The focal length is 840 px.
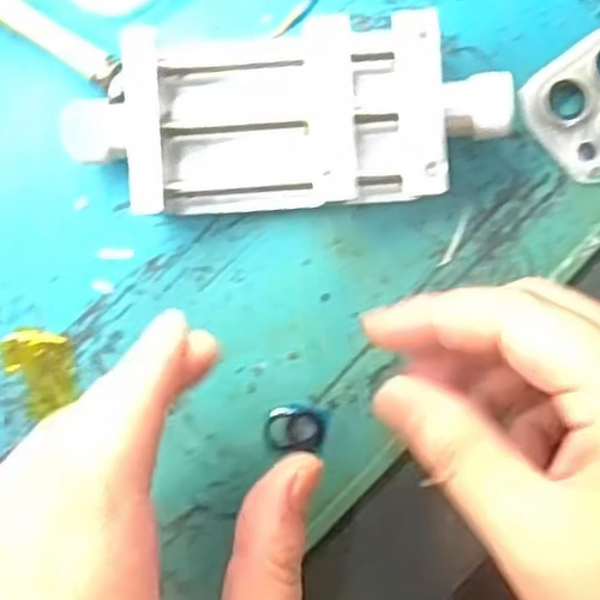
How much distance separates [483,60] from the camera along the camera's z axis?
0.912ft

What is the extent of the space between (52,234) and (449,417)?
5.94 inches

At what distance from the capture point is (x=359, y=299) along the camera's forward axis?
287 mm

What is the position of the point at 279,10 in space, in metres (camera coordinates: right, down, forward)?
(-0.007, -0.099, 0.281)

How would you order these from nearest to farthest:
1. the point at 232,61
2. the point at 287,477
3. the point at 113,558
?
1. the point at 113,558
2. the point at 287,477
3. the point at 232,61

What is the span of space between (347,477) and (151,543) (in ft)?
0.344

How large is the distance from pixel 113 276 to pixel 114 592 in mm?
129

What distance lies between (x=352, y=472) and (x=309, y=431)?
0.020 metres

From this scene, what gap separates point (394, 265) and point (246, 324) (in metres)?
0.055

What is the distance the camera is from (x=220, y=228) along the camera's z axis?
29.0 cm

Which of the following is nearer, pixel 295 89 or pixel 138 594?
pixel 138 594

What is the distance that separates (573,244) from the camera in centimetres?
27.9

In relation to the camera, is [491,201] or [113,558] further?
[491,201]

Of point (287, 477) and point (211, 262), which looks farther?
point (211, 262)

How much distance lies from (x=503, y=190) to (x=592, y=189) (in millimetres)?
30

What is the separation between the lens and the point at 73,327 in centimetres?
29.6

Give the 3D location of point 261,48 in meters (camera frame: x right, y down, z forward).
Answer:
(-0.013, -0.085, 0.279)

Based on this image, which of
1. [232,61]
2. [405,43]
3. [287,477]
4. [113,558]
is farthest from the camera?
[232,61]

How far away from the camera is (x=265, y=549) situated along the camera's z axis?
22.2 cm

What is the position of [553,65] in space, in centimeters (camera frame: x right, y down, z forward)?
(8.6, -7.9, 27.3)

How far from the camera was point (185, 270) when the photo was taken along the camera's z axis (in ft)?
0.957

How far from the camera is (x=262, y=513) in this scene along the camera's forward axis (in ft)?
0.733

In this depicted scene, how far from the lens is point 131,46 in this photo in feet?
0.841
